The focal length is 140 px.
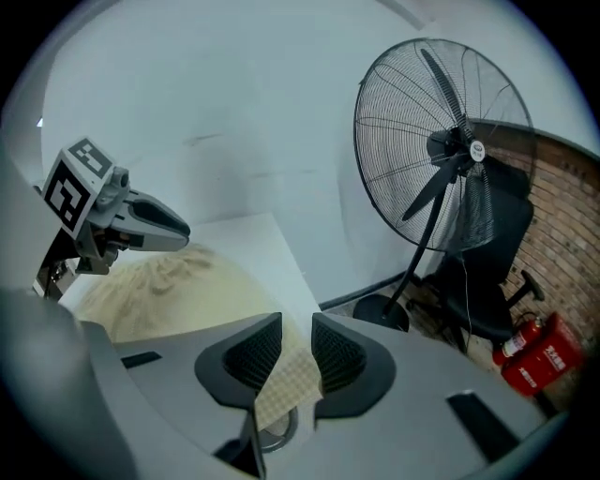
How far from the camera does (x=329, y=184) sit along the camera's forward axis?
532 millimetres

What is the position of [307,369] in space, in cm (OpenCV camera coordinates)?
(1.0, 11.8, 10.5)

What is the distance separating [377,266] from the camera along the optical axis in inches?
35.36

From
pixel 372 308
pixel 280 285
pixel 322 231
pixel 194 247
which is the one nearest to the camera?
pixel 280 285

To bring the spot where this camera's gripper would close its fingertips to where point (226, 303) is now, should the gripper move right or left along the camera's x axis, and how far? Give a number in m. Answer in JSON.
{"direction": "left", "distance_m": 0.092}

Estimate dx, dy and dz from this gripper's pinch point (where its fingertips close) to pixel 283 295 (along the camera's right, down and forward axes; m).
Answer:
(-0.013, 0.020, 0.081)

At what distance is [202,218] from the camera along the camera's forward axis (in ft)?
1.466

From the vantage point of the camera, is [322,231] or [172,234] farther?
[322,231]

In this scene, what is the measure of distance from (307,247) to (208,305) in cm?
50.3

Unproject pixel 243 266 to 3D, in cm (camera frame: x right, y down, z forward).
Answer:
(-9.9, 4.3, 24.6)

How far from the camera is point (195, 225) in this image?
448 mm

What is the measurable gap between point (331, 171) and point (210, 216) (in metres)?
0.482

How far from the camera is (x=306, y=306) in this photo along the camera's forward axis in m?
0.172

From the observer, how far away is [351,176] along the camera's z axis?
54.3 centimetres

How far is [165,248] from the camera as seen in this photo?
0.488 ft

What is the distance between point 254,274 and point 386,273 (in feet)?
3.587

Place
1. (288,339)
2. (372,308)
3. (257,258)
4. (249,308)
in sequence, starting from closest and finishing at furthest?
(288,339)
(249,308)
(257,258)
(372,308)

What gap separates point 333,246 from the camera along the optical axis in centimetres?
68.4

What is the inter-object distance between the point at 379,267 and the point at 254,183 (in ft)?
3.064

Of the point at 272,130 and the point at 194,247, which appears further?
the point at 272,130

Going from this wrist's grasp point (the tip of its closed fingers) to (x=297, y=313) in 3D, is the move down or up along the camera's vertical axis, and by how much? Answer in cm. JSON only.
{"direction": "down", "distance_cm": 3.3}

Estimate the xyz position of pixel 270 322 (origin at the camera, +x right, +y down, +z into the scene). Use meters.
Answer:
(-0.020, 0.057, 0.094)

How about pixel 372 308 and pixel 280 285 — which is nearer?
pixel 280 285

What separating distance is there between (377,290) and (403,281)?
474mm

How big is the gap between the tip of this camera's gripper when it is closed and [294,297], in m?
0.081

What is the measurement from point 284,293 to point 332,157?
0.518 metres

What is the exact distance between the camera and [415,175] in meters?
0.380
